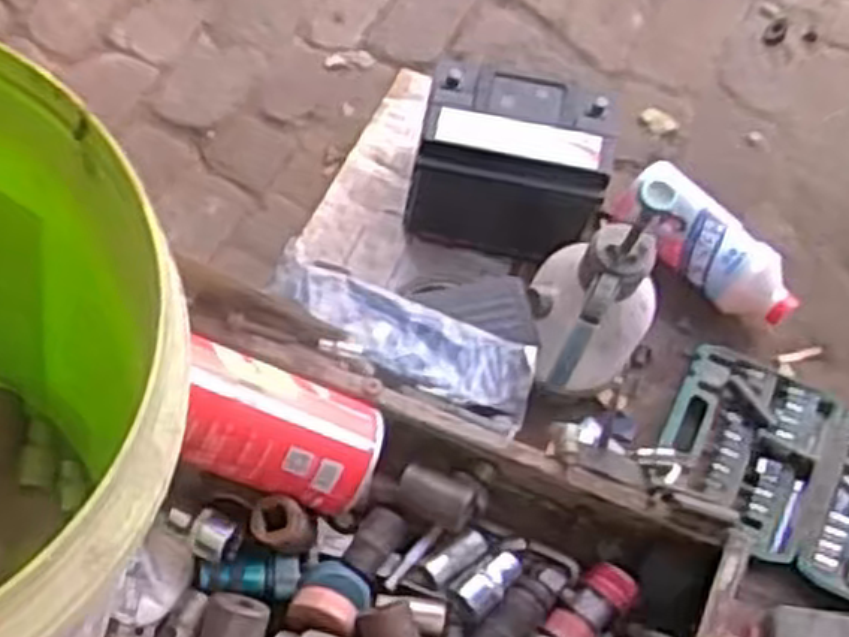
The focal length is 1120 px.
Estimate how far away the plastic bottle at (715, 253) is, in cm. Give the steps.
Opposite edges: (632, 179), (790, 314)
Physical size ≈ 26.8 cm
Size in the image = √((790 - 632)² + (314 - 179)²) = 208 px
Distance = focal length · physical size / size in the image = 1120 · 26.8 / 208 = 144.3 cm
